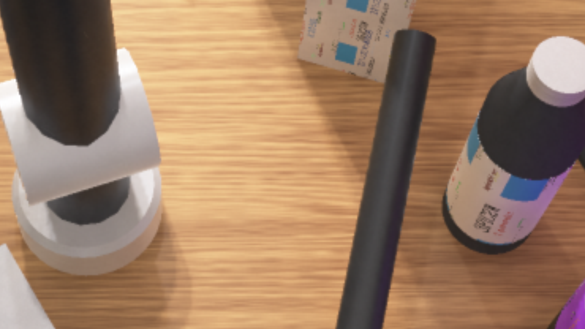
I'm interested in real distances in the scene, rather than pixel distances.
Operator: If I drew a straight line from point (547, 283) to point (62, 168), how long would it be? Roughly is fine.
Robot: Roughly 29 centimetres
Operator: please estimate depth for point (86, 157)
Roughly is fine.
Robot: Roughly 60 centimetres
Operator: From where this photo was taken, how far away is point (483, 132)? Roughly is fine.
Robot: Roughly 64 centimetres
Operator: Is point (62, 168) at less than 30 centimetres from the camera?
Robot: No
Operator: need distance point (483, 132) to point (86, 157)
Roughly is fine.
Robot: Roughly 19 centimetres
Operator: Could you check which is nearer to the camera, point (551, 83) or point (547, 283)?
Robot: Point (551, 83)
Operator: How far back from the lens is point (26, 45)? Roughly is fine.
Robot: Roughly 53 centimetres
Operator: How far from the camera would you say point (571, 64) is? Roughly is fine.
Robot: Roughly 59 centimetres
